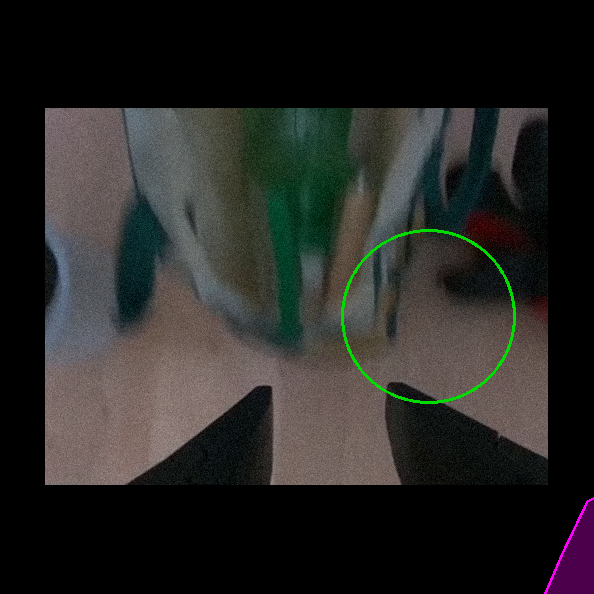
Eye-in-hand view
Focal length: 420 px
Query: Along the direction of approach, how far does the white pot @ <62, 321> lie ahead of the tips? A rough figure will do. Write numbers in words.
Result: one hundred forty-six millimetres
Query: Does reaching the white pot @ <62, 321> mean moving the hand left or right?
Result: left
